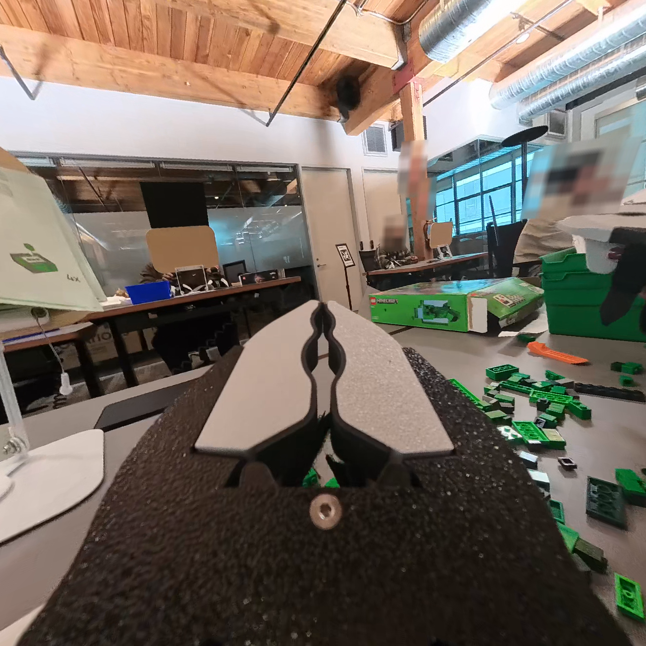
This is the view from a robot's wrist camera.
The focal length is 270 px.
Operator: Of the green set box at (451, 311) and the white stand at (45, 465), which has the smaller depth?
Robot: the white stand
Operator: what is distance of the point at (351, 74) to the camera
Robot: 384.2 centimetres
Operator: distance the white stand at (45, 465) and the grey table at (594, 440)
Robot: 52.7 centimetres
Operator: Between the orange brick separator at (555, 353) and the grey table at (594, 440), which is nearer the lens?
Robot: the grey table
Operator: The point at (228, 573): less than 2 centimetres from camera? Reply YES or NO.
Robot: NO
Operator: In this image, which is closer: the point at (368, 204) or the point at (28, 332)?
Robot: the point at (28, 332)
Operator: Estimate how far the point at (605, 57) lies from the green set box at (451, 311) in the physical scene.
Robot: 566.8 centimetres
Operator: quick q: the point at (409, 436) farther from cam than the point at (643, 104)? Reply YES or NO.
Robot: NO
